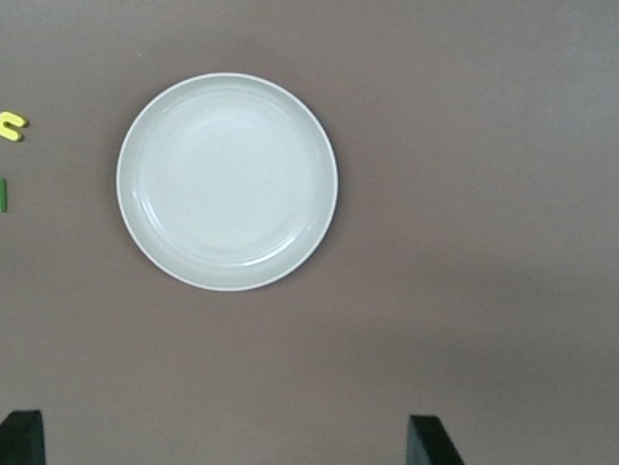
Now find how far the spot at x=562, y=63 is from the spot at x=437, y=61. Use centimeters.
About 11.2 centimeters apart.
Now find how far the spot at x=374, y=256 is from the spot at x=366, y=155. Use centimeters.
About 9.7 centimeters apart.
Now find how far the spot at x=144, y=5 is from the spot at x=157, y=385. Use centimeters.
About 36.7 centimeters apart.
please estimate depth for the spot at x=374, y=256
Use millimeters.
Looks like 597 millimeters.
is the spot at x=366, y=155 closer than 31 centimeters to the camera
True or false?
False.
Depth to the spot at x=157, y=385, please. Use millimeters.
620 millimeters from the camera.
